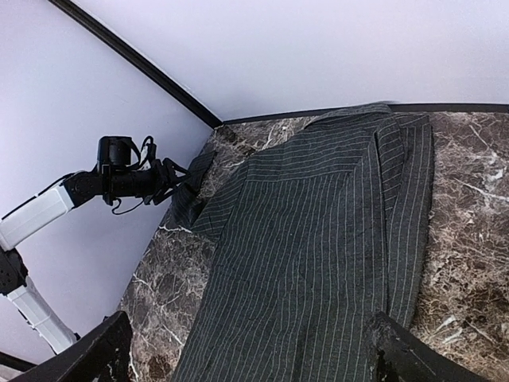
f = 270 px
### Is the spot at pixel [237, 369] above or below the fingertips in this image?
below

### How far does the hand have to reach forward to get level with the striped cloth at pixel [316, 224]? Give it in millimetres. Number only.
259

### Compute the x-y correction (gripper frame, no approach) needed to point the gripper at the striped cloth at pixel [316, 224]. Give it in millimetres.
right: 98, down: 118

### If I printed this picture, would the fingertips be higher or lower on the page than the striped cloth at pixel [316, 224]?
lower

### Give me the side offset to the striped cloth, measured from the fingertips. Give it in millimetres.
right: 98

